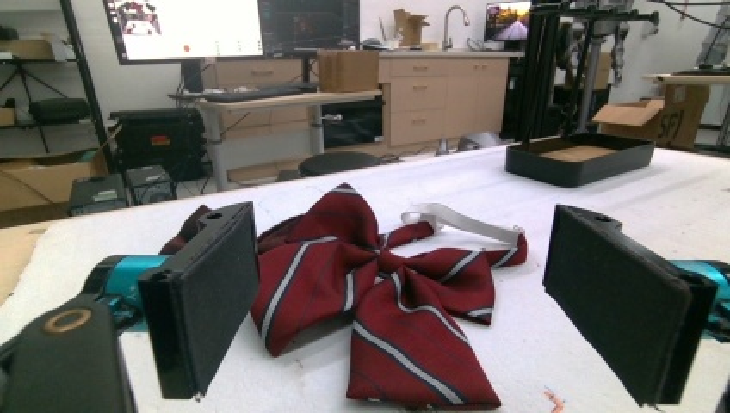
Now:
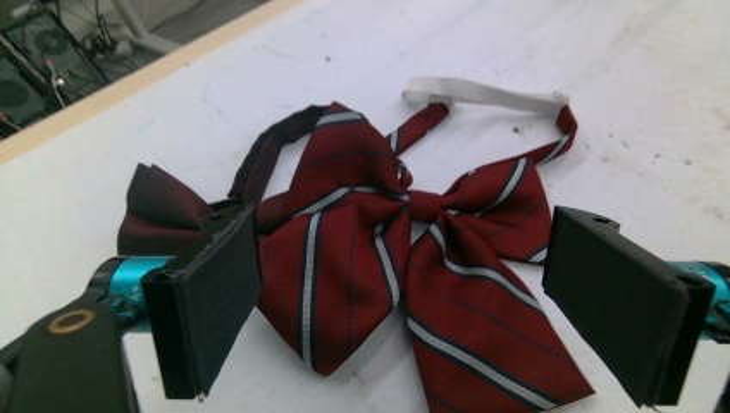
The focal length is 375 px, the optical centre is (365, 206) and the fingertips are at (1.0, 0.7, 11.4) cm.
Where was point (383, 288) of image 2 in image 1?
[340, 296]
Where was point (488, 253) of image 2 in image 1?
[434, 299]
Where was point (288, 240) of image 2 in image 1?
[280, 254]
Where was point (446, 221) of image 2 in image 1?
[406, 273]
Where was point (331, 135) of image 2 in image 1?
[336, 199]
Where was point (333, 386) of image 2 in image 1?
[276, 364]
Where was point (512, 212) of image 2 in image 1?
[462, 286]
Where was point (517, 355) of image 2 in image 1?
[438, 360]
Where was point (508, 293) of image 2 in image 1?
[443, 326]
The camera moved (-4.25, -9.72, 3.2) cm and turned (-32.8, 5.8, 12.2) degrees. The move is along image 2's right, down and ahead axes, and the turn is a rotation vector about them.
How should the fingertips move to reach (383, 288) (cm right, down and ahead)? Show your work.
In image 1: (340, 296)
Lens distortion: small
Corrected for the turn = (340, 296) rotated by (32.8, -5.8, -12.2) degrees = (296, 84)
Shift in y = 84 - 288 = -204 px
Pixels from centre = 84 - 206 = -122 px
Depth = (focal length * move down - pixels from centre * move ahead) / shift = (375 * (-9.72) - (-122) * 3.2) / (-204) = (-3645 - (-390.4)) / (-204) = -3254.6 / (-204) = 16.0 cm
Right of the camera = (x - centre x) * depth / focal length = (383 - 365) * 16.0 / 375 = 0.8 cm
Down from the camera = (y - centre y) * depth / focal length = (288 - 206) * 16.0 / 375 = 3.5 cm
Offset = (right, down, depth) - fingertips = (0.8, 3.5, 16.0) - (1.0, 0.7, 11.4) = (-0.2, 2.8, 4.6) cm
If I closed now, would that point be between the fingertips? no
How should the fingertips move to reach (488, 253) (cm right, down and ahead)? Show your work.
In image 1: (434, 299)
Lens distortion: small
Corrected for the turn = (434, 299) rotated by (32.8, -5.8, -12.2) degrees = (391, 66)
Shift in y = 66 - 253 = -187 px
Pixels from centre = 66 - 206 = -140 px
Depth = (focal length * move down - pixels from centre * move ahead) / shift = (375 * (-9.72) - (-140) * 3.2) / (-187) = (-3645 - (-448)) / (-187) = -3197 / (-187) = 17.1 cm
Right of the camera = (x - centre x) * depth / focal length = (488 - 365) * 17.1 / 375 = 5.6 cm
Down from the camera = (y - centre y) * depth / focal length = (253 - 206) * 17.1 / 375 = 2.1 cm
Offset = (right, down, depth) - fingertips = (5.6, 2.1, 17.1) - (1.0, 0.7, 11.4) = (4.6, 1.4, 5.7) cm
If I closed now, would that point be between the fingertips? no
